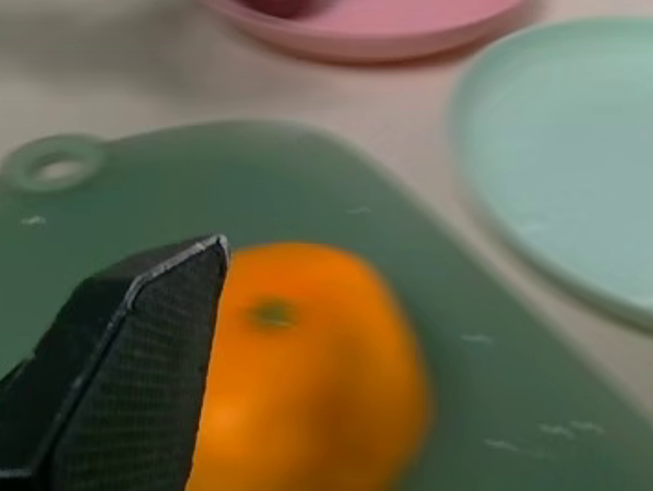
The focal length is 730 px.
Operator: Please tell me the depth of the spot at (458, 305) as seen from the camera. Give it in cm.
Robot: approximately 23.5 centimeters
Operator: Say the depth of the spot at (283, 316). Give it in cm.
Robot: approximately 16.1 centimeters
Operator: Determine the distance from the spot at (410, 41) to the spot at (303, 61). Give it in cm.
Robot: approximately 5.4 centimeters
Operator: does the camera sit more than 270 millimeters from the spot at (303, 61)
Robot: yes
